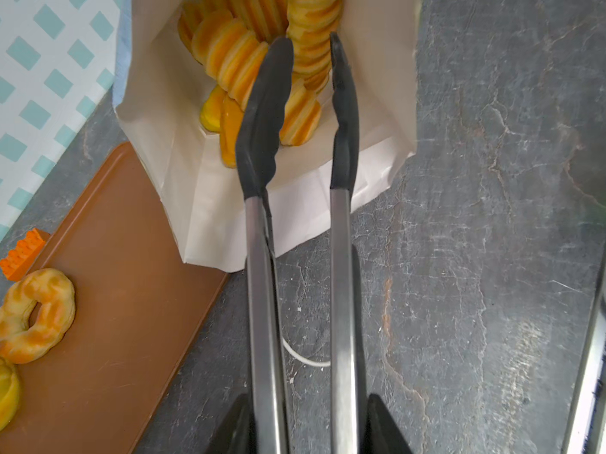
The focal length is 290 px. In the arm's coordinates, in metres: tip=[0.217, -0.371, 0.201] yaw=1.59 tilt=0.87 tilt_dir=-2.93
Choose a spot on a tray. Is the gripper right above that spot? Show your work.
Tray: at (94, 388)
Where the gripper would land: (351, 387)
Offset right in the image ≈ -0.283 m
Offset up in the image ≈ -0.003 m
Image right, in the arm's axes = (cos(yaw), sin(yaw)) = (cos(1.59), sin(1.59)) = (-0.019, 1.000)
Image up, in the arm's axes = (-sin(yaw), cos(yaw)) = (-1.000, -0.019)
Move = offset right · image right + offset up · image up = -0.283 · (-0.019, 1.000) + (-0.003) · (-1.000, -0.019) = (0.008, -0.283) m
Target = tip + move = (0.217, -0.371) + (0.008, -0.283) = (0.225, -0.654) m
Length of the move = √(0.008² + (-0.283)²) = 0.283 m
Lined up (within 0.02 m)? 0.283 ≥ 0.02, so no
